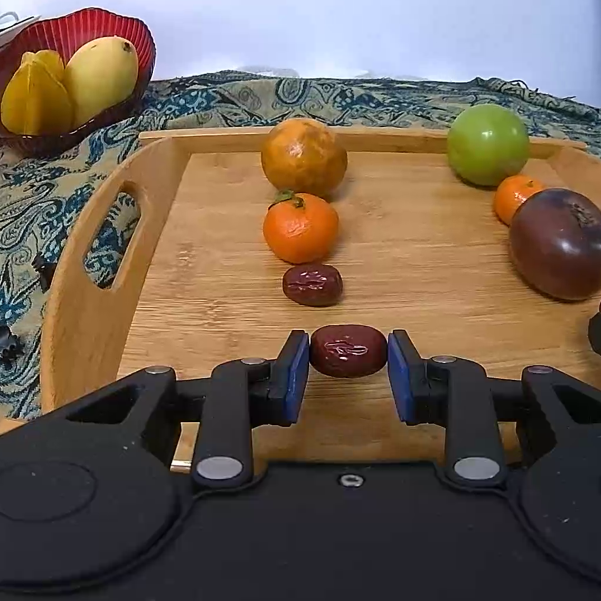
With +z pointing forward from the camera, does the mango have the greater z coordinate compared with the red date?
Yes

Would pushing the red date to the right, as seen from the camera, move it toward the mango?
No

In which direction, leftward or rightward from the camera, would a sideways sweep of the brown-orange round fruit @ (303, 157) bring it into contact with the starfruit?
Leftward

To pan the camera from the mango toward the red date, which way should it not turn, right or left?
Left

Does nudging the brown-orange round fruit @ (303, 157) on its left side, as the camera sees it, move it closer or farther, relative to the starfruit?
Farther

